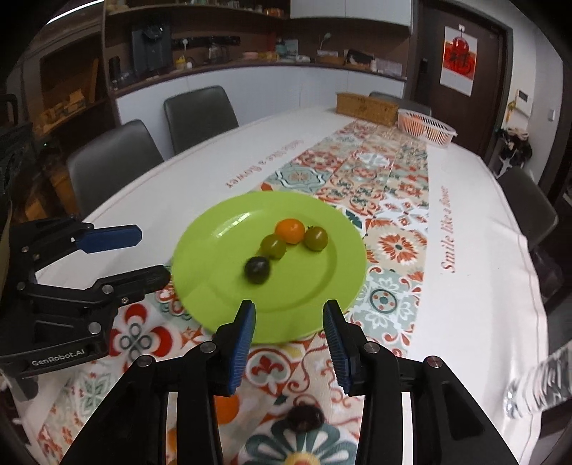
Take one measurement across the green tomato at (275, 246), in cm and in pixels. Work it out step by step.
Physical size ~ 2.9 cm
Edge pixels: (261, 242), (286, 250)
Size in the image = sqrt((286 - 261)**2 + (250 - 242)**2) = 26 px
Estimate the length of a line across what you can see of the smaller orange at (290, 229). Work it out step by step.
Physical size ~ 3.3 cm
Edge pixels: (280, 221), (302, 239)
Size in the image = sqrt((302 - 280)**2 + (239 - 221)**2) = 28 px
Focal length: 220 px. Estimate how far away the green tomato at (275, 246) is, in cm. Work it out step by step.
Distance from the camera = focal length * physical size / size in the image = 220 * 2.9 / 26 = 24.5 cm
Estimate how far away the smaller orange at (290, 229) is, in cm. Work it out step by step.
Distance from the camera = focal length * physical size / size in the image = 220 * 3.3 / 28 = 25.9 cm
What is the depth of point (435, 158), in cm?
53.1
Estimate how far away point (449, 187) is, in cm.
40.8
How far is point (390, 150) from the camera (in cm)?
52.8
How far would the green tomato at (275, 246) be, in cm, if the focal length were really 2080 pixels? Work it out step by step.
Distance from the camera = focal length * physical size / size in the image = 2080 * 2.9 / 26 = 232.0 cm
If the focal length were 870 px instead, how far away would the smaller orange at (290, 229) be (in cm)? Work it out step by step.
Distance from the camera = focal length * physical size / size in the image = 870 * 3.3 / 28 = 102.5 cm
